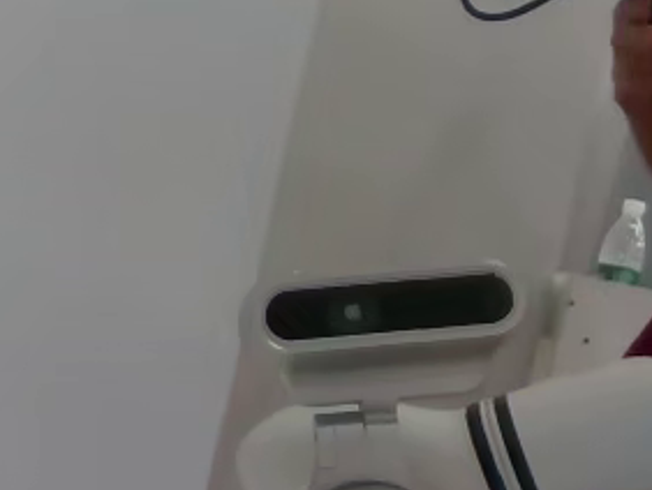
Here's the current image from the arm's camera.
Input: Roughly how far is the spot at pixel 225,484 from the spot at pixel 89,461 in the actual scene? Reply in plain English.
Output: Straight-line distance, the spot at pixel 225,484 to the spot at pixel 89,461: 9.5cm.
Input: Tell me the distance from the viewpoint to the spot at pixel 507,91. Answer in a sentence.
Output: The estimated depth of the spot at pixel 507,91 from the camera is 211.9cm.
Input: Which one is less deep in the scene, the spot at pixel 89,461 or the spot at pixel 334,248? Answer in a sentence.
Output: Between the spot at pixel 334,248 and the spot at pixel 89,461, the nearer to the camera turns out to be the spot at pixel 89,461.
Input: Could you work out the distance between the spot at pixel 130,176 and the spot at pixel 213,202? Reply in plain English.
Output: Straight-line distance, the spot at pixel 130,176 to the spot at pixel 213,202: 5.8cm.
Input: How far is the spot at pixel 130,176 from me, looking through this camera? Answer in a sentence.
Output: The spot at pixel 130,176 has a depth from the camera of 92.3cm.
Input: How much distance lies between the spot at pixel 334,248 and the spot at pixel 507,91, point to point? Reply in plain English.
Output: Straight-line distance, the spot at pixel 334,248 to the spot at pixel 507,91: 34.5cm.
Input: What is the distance between the camera and the spot at pixel 58,345? Answer in a sentence.
Output: Looking through the camera, the spot at pixel 58,345 is about 91.6cm away.
Input: Distance of the spot at pixel 225,484 from the lens? Answer in a sentence.
Output: The spot at pixel 225,484 lies at roughly 95.1cm from the camera.
